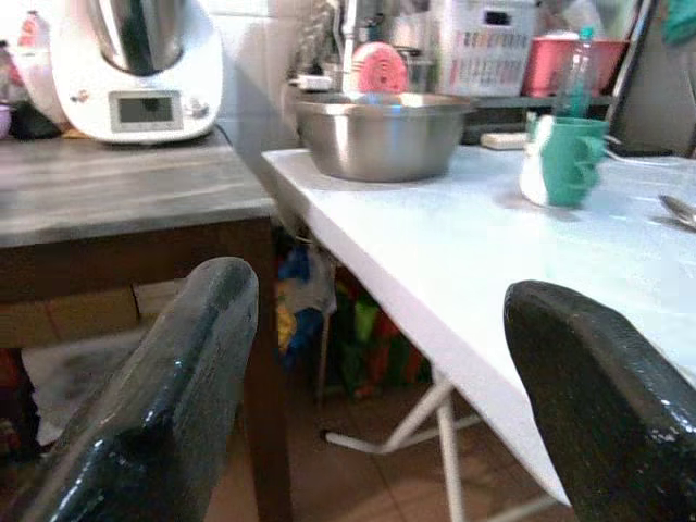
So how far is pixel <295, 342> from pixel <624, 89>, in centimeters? 104.1 centimeters
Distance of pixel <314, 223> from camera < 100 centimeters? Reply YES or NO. YES
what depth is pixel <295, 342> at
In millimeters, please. 941 millimeters
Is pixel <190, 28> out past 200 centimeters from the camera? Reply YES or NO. NO
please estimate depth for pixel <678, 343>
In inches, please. 10.6 inches
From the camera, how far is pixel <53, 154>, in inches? 30.5 inches
